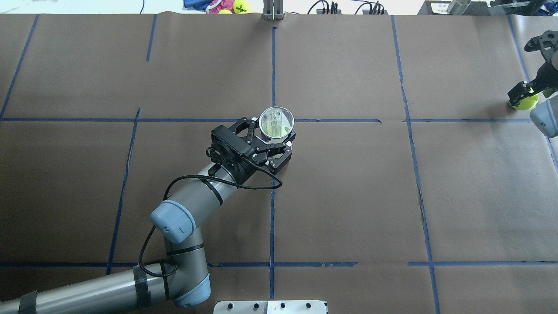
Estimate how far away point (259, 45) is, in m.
0.992
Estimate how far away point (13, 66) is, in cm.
94.6
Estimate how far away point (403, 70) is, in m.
0.964
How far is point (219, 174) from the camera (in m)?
0.566
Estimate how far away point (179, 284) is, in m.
0.588
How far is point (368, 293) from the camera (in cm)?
73.6
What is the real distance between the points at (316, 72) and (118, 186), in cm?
66.2
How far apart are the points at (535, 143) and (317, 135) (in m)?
0.629
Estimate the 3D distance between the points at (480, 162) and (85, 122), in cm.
113.8
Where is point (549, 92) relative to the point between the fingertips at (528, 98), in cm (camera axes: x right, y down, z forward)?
4.1, -1.3, -2.1
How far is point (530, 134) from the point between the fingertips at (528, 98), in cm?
10.5
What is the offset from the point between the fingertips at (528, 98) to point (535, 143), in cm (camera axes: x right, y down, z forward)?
2.0, 12.8, 0.2
